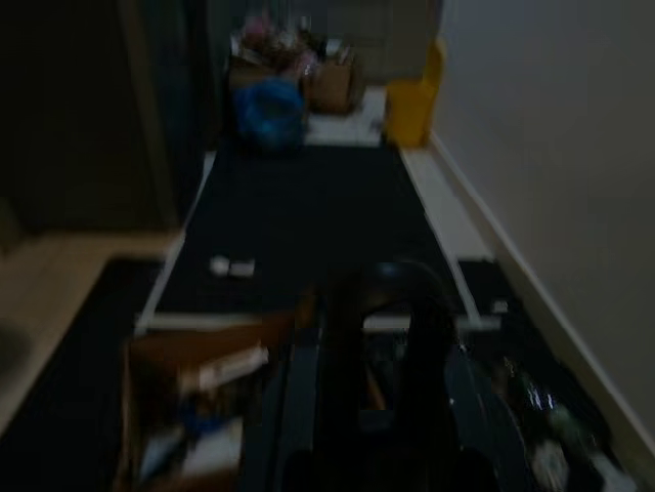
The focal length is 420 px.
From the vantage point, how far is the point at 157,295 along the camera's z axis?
1186 mm

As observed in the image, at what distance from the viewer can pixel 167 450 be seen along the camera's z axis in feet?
2.601

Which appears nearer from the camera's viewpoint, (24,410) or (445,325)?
(445,325)

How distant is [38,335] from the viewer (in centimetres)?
105.6

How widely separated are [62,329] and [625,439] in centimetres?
132.4

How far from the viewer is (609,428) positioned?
2.864 feet

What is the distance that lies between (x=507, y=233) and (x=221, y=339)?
960 millimetres

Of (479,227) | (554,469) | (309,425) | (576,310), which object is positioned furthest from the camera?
(479,227)

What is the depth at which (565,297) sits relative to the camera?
105.4 cm

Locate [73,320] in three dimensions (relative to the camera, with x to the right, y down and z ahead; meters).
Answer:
(-0.682, 0.209, 1.100)

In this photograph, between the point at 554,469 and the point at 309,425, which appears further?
the point at 554,469

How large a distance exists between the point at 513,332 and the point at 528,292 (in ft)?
0.477

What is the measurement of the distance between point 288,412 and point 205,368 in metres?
0.888

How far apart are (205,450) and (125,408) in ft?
0.572

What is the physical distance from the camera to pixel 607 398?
34.89 inches

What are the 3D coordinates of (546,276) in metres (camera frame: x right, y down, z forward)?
(0.591, 0.095, 1.134)

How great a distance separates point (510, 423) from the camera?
0.075 meters

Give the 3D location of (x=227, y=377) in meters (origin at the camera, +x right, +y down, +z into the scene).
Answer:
(-0.212, 0.282, 0.861)

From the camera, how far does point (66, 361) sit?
3.255ft

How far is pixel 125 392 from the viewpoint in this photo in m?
0.755

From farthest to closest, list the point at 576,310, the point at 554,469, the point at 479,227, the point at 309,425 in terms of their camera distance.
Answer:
the point at 479,227, the point at 576,310, the point at 554,469, the point at 309,425

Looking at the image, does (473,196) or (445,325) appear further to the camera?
(473,196)

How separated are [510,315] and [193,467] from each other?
0.892 meters
